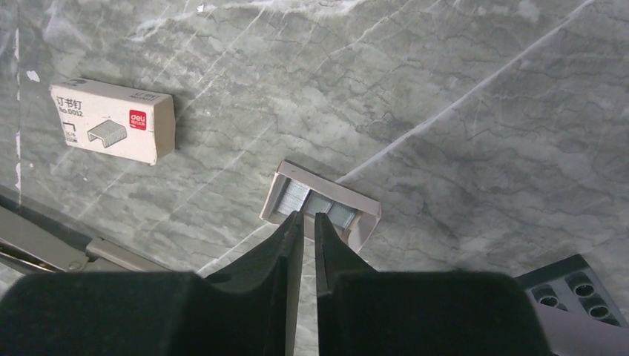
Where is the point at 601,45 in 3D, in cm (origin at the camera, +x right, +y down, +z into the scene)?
(10.2, -4.8, 11.6)

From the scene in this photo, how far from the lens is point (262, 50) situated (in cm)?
13.9

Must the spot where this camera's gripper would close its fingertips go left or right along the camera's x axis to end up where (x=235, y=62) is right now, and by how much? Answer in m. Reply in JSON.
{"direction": "left", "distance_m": 0.032}

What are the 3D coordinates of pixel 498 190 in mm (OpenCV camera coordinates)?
(83, 7, 149)

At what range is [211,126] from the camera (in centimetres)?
16.1

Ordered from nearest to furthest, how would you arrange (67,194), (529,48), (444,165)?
(529,48) < (444,165) < (67,194)

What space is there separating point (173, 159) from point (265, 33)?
8.6cm

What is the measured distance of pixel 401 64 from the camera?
0.132 m

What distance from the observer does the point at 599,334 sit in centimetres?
8.3

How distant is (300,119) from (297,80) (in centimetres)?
1.8

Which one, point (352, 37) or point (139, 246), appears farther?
point (139, 246)

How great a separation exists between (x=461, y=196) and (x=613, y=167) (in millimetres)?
61

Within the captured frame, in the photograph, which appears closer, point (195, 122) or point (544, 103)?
point (544, 103)

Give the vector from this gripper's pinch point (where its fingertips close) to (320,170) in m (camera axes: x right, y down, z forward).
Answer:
(0.006, -0.022, 0.012)

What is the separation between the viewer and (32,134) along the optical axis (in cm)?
18.5

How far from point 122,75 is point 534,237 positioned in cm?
21.8

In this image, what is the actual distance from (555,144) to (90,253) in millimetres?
270

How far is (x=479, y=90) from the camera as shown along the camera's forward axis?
13.1 centimetres

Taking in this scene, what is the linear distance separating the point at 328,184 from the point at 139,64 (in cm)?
10.8

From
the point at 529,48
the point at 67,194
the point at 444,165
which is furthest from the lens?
the point at 67,194

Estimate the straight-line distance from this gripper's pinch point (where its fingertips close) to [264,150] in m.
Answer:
0.041

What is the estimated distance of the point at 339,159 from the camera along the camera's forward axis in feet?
0.513

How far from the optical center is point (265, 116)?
0.153 metres

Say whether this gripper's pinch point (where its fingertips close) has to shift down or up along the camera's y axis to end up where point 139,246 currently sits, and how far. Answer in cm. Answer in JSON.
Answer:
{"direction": "down", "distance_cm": 2.8}

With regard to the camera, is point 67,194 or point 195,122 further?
point 67,194

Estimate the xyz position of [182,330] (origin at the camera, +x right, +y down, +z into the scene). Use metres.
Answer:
(-0.014, 0.015, 0.032)

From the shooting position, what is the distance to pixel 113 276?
33 millimetres
